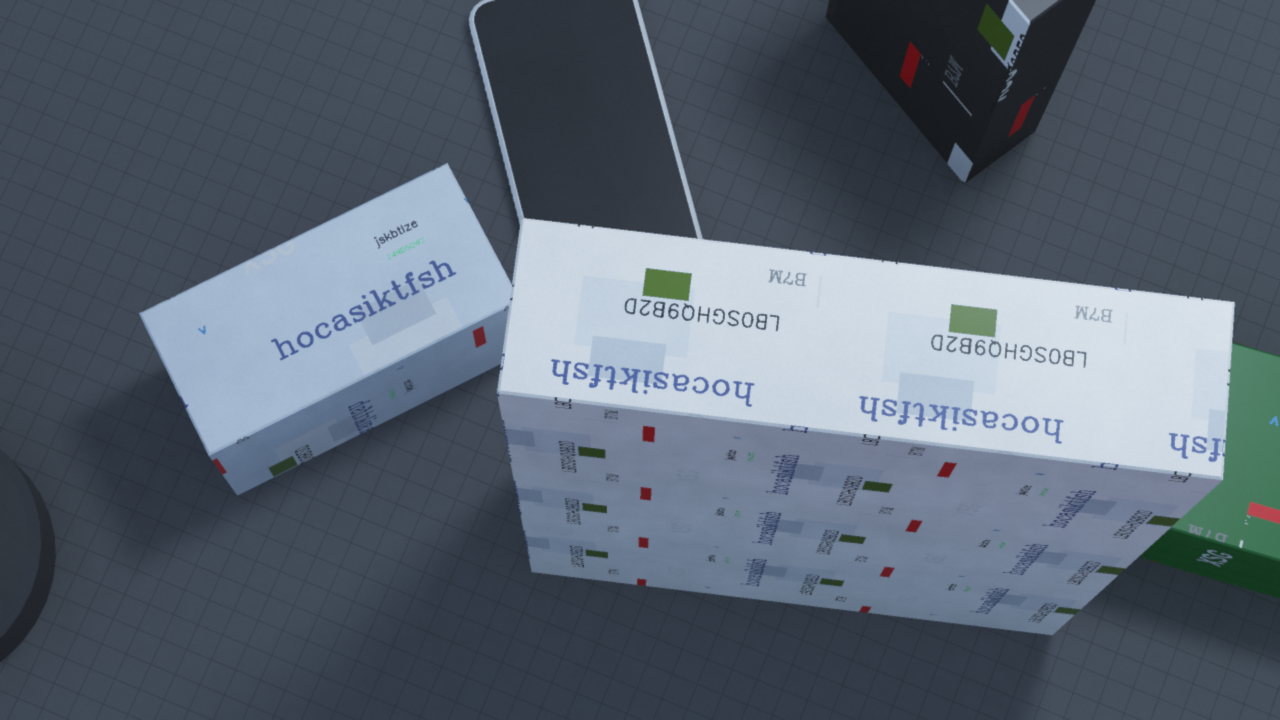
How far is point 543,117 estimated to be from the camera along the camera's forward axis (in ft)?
3.486

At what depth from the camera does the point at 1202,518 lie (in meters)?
0.969

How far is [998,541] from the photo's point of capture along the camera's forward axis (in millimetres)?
853

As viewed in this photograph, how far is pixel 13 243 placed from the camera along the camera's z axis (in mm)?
1056

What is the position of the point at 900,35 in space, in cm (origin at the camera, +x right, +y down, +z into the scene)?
(10.2, -12.7, 101.7)

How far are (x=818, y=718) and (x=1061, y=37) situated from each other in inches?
10.94

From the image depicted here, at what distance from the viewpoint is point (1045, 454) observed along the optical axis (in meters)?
0.731

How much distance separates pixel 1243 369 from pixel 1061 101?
0.153 m

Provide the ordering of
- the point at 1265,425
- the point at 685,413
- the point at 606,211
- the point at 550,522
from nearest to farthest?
the point at 685,413 → the point at 550,522 → the point at 1265,425 → the point at 606,211

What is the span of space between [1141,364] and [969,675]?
303 mm

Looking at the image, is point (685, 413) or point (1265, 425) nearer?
point (685, 413)

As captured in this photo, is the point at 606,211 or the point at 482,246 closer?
the point at 482,246

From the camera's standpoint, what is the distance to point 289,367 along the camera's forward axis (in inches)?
38.03

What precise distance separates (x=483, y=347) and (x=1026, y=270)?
22.5cm

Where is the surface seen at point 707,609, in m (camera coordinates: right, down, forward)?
(0.027, 0.098, 1.021)

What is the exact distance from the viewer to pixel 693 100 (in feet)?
3.523

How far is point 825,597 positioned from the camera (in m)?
0.998
